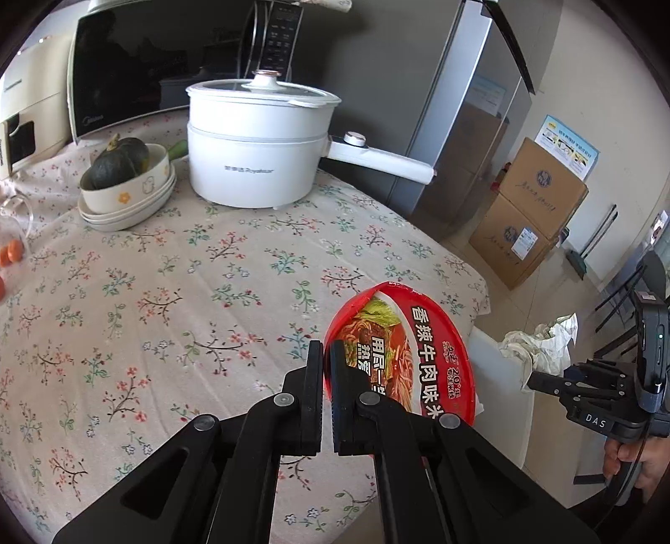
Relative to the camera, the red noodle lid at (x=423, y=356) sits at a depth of 12.9 centimeters.
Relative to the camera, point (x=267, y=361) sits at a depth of 21.8 centimeters.
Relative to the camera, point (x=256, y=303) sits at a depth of 26.0 centimeters.
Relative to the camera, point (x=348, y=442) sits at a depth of 6.1 centimeters.
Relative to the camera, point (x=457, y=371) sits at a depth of 12.8 centimeters.
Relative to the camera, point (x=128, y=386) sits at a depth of 15.7 centimeters.
